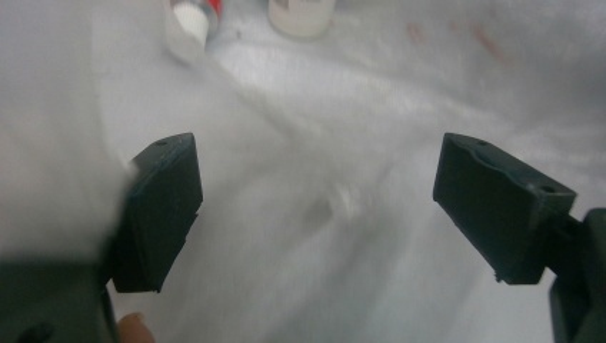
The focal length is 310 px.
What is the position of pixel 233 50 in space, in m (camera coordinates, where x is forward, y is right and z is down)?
(0.136, -0.031, -0.053)

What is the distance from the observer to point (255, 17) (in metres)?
0.148

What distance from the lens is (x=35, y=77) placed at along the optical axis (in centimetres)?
10.4

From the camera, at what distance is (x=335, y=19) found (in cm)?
15.9

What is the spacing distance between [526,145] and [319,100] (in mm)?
99

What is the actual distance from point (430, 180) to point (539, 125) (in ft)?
0.244

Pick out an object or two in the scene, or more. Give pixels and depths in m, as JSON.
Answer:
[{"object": "tube", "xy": [192, 22], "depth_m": 0.138}]

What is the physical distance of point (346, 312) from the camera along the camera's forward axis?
3.78 inches

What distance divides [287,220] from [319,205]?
13mm

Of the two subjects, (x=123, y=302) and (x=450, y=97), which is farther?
(x=450, y=97)

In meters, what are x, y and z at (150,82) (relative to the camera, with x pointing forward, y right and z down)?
(0.121, -0.060, -0.035)

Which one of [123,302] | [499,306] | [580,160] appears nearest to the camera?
[123,302]

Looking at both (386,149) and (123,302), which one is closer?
(123,302)

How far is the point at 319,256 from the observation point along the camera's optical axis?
0.102 m

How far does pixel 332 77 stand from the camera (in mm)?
140

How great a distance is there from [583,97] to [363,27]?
12.4cm

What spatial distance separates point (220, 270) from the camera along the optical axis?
0.095 meters

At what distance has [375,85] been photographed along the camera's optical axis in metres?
0.143
